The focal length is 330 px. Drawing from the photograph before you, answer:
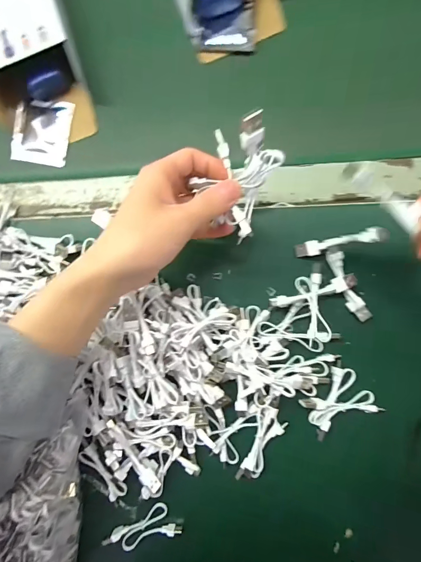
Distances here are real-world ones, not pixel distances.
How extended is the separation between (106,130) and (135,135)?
0.05 metres

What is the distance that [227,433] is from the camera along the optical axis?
0.33 metres

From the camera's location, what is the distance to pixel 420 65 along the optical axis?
518mm

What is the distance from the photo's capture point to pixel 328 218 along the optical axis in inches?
15.91

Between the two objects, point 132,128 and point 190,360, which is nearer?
point 190,360

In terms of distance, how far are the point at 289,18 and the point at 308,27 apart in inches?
1.38

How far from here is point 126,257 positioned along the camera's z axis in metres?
0.22

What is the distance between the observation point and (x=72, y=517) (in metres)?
0.32

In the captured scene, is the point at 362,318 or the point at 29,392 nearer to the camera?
the point at 29,392

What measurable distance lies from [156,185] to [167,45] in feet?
1.44

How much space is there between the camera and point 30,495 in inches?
10.71

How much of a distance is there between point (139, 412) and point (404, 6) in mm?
670

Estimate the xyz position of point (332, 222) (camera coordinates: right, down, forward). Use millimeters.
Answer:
(145, -69, 404)

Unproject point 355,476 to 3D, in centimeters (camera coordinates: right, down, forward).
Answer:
(14.8, 20.1, 34.0)

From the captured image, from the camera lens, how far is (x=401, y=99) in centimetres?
54.4

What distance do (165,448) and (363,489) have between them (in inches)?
8.05

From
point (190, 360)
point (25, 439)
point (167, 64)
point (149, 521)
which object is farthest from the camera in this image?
point (167, 64)

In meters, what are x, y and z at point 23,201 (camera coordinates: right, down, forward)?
(-0.212, -0.090, 0.367)

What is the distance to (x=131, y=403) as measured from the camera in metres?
0.31

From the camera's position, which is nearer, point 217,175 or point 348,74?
point 217,175

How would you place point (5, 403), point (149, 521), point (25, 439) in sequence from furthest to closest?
point (149, 521)
point (25, 439)
point (5, 403)

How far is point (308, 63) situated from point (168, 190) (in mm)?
493

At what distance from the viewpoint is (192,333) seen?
0.30m
